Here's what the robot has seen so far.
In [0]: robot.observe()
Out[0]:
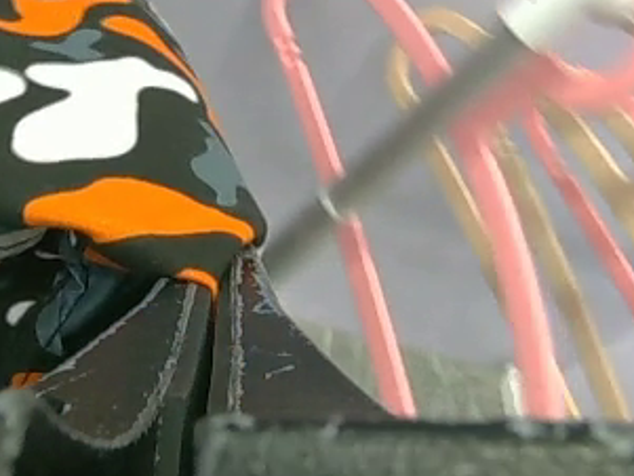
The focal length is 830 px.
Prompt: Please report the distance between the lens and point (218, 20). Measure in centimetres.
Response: 59.9 centimeters

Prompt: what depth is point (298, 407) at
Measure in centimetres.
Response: 7.9 centimeters

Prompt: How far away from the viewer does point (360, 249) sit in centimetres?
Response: 47.3 centimeters

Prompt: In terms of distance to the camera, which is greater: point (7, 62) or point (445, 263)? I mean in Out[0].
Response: point (445, 263)

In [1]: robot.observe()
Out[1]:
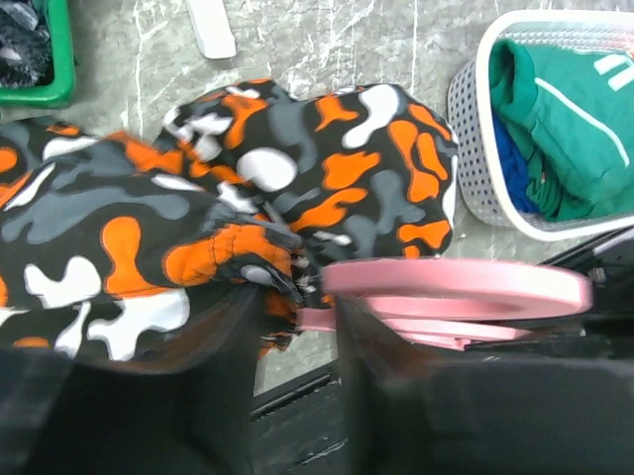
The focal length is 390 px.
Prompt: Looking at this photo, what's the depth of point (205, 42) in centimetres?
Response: 35.2 centimeters

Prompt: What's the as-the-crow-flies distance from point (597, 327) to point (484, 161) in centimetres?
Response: 23.3 centimeters

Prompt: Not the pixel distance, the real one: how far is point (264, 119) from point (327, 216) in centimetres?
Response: 8.2 centimeters

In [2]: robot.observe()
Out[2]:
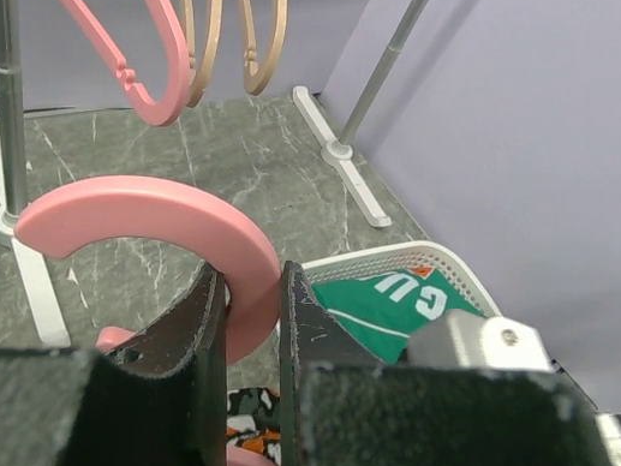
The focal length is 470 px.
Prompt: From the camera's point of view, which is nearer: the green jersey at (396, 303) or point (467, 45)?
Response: the green jersey at (396, 303)

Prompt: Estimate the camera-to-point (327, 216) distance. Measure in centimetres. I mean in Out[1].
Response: 28.1 centimeters

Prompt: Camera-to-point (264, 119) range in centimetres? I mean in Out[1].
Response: 27.4 centimeters

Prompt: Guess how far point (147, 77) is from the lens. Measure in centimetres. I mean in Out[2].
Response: 78.4 centimeters

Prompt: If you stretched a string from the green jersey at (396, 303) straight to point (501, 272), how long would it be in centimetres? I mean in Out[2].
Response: 31.4 centimeters

